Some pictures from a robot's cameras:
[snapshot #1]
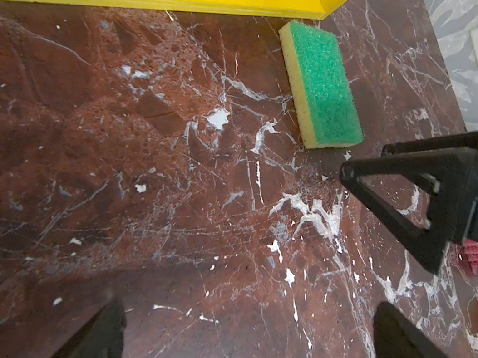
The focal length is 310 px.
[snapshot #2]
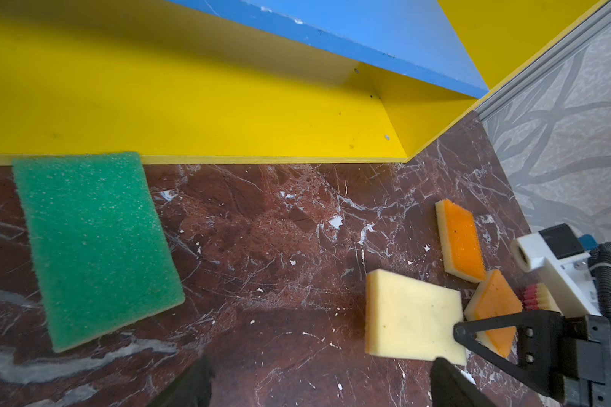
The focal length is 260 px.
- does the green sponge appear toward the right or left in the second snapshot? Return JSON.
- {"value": "left"}
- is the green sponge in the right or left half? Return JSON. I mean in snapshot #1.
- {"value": "right"}
